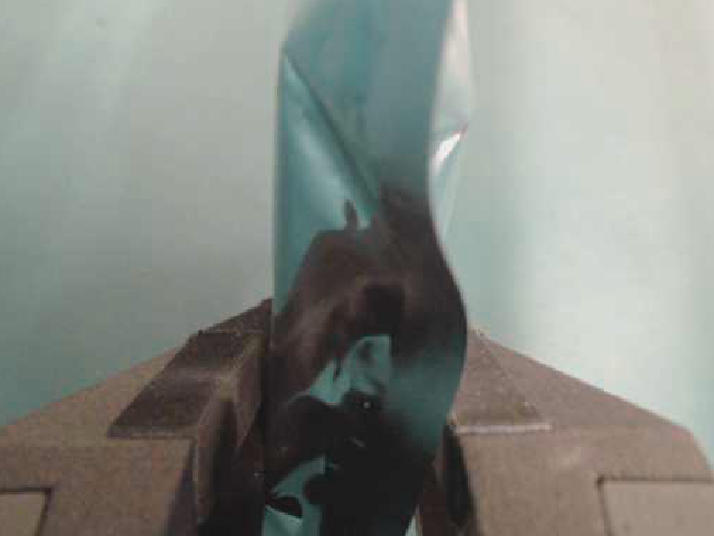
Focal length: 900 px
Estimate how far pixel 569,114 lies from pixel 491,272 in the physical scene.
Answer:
1.9 inches
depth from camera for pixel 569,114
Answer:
8.2 inches
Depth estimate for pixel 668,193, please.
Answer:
8.0 inches
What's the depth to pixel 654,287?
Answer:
7.6 inches
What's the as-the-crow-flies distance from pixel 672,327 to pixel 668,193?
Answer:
1.3 inches
